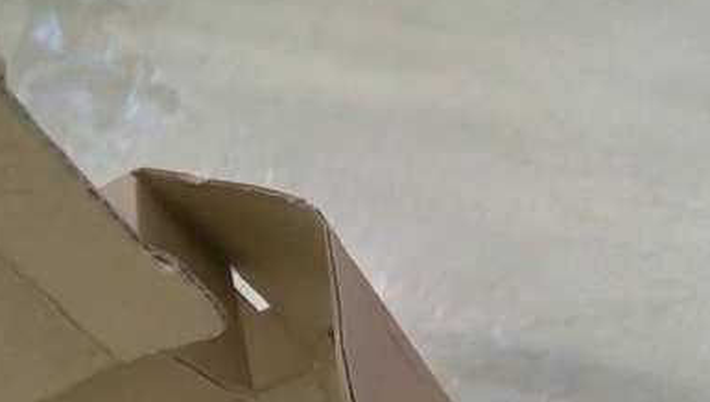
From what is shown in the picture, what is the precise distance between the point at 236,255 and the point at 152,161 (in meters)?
0.157

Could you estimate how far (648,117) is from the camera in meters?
0.273

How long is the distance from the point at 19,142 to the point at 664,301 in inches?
7.55

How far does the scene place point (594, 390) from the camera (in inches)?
9.34

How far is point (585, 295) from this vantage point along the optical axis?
9.90 inches

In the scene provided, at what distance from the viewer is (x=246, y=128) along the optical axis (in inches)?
12.56

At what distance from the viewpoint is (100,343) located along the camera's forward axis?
154 millimetres

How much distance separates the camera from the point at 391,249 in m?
0.278

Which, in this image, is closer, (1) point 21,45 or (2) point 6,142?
(2) point 6,142

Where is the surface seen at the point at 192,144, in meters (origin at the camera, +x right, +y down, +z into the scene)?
(-0.064, -0.022, 0.323)

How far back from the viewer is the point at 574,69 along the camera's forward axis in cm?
28.9

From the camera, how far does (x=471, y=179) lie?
281 millimetres

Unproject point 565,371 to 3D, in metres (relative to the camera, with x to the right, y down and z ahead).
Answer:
(0.065, 0.053, 0.242)

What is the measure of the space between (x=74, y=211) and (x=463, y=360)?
0.149m

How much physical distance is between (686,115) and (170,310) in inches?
7.66

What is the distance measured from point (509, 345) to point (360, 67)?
126 mm

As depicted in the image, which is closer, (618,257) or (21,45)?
(618,257)

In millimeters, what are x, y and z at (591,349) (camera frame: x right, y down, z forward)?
(73, 46, 243)

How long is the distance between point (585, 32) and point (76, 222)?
0.213 metres

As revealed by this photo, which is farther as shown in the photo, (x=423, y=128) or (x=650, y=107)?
(x=423, y=128)

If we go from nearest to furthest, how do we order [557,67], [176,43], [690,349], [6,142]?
[6,142]
[690,349]
[557,67]
[176,43]

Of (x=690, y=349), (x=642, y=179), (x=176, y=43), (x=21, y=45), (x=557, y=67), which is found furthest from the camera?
(x=21, y=45)

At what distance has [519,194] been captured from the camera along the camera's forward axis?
0.898 feet
